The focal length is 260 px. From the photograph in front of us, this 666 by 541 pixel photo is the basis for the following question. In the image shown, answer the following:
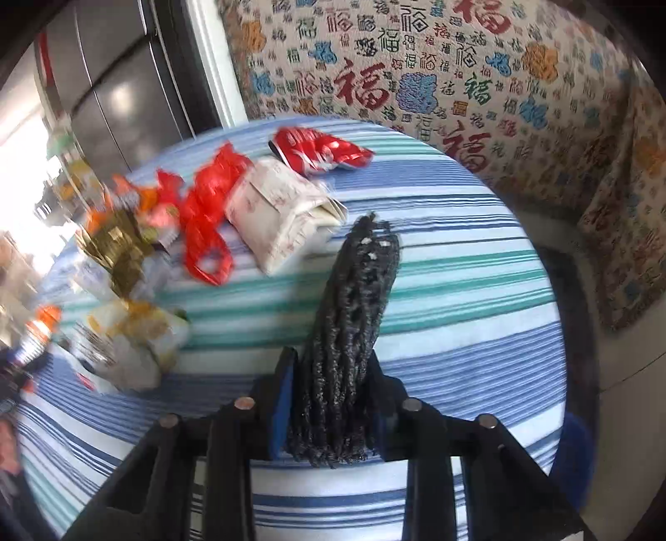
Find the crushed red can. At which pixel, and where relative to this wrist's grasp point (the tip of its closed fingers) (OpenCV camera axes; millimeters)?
(321, 152), offset (-7, -142, 52)

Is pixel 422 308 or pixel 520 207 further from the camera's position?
pixel 520 207

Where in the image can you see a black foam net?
(350, 346)

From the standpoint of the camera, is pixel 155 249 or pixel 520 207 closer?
pixel 155 249

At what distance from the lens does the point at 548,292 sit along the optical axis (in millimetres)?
132

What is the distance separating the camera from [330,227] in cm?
16.3

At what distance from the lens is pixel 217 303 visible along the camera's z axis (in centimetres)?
15.2

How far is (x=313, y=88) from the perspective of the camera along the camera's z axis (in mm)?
441

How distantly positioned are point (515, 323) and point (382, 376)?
0.321ft

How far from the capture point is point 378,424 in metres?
0.072

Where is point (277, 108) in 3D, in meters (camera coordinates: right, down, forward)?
(-0.125, -0.432, 0.500)

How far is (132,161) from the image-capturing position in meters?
0.657

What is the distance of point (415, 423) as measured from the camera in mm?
69

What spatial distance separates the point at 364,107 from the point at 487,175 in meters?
0.332

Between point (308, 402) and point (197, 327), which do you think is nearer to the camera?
point (308, 402)

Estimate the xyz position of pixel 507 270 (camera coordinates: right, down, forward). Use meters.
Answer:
(0.124, -0.011, 0.147)

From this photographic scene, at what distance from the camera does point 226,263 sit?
15.9 centimetres

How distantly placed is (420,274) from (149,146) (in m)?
0.909

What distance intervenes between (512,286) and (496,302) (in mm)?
22

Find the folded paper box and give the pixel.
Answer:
(283,217)
